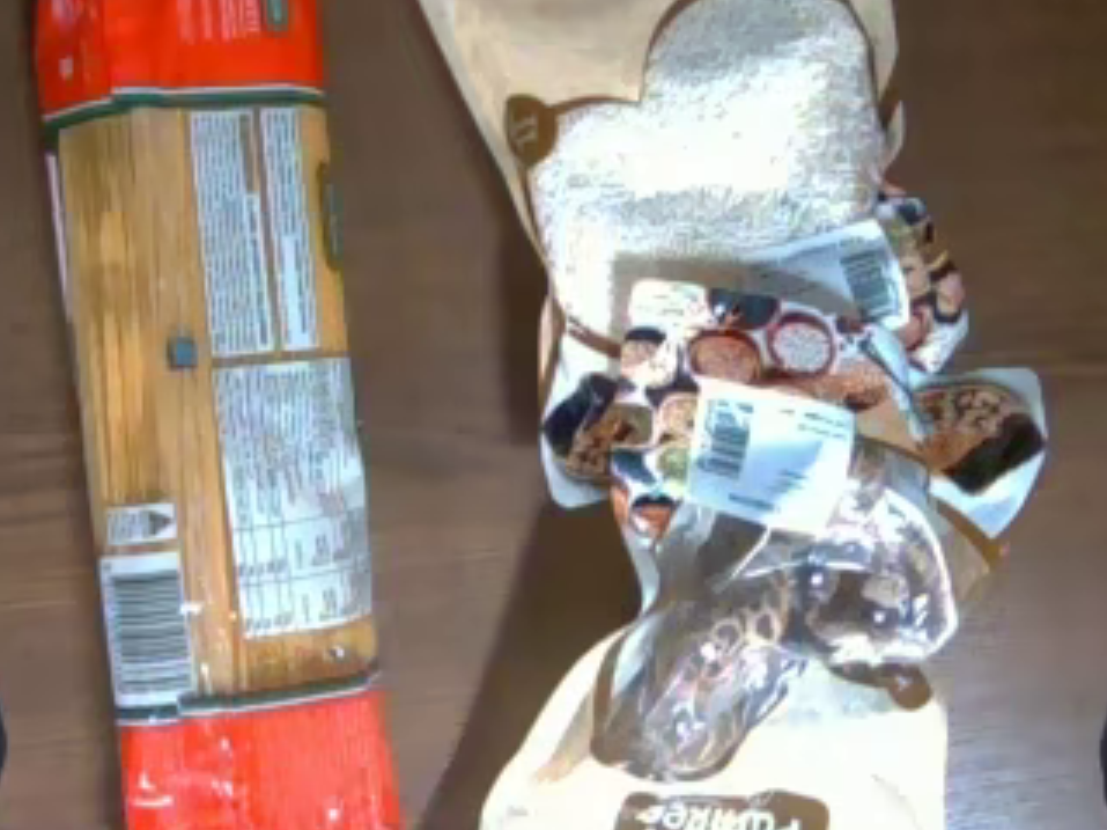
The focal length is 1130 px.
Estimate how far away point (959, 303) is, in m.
0.377
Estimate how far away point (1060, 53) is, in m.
0.412
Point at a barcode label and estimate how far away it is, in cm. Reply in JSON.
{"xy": [144, 592], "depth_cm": 33.0}
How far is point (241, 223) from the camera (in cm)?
34.0
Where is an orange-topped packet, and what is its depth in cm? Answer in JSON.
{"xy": [175, 19], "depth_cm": 34.0}
